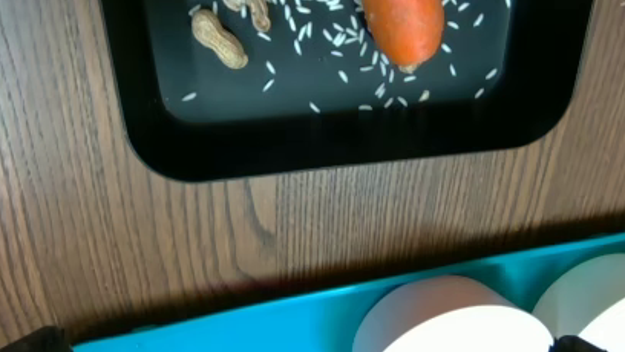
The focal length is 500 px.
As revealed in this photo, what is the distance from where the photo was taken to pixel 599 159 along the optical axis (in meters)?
0.286

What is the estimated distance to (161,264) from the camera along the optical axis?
0.258 m

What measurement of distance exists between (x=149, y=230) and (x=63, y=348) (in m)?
0.160

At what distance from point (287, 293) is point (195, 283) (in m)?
0.052

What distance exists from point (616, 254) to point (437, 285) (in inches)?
5.00

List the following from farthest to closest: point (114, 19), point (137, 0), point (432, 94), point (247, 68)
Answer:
point (432, 94)
point (247, 68)
point (137, 0)
point (114, 19)

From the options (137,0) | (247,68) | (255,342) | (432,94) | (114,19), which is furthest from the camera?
(255,342)

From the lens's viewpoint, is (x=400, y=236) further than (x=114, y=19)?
Yes

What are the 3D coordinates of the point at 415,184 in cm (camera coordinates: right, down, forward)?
(5.5, 0.5, 26.8)

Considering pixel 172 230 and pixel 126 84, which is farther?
pixel 172 230

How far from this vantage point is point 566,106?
215 mm

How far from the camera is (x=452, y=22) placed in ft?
0.750

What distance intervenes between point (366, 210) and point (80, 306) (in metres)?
0.160

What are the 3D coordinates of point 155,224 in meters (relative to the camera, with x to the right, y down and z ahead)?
(-0.079, 0.024, 0.248)

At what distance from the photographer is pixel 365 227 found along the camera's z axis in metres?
0.274

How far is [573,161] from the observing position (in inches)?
11.13

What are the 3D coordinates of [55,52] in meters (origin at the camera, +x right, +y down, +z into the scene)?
(-0.106, -0.051, 0.204)

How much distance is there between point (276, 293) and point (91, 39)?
0.531 feet

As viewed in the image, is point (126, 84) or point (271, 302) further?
point (271, 302)

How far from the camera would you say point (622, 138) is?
28.2 centimetres

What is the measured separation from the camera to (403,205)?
10.74 inches

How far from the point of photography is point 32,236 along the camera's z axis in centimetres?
23.8

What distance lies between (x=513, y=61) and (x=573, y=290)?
155 mm
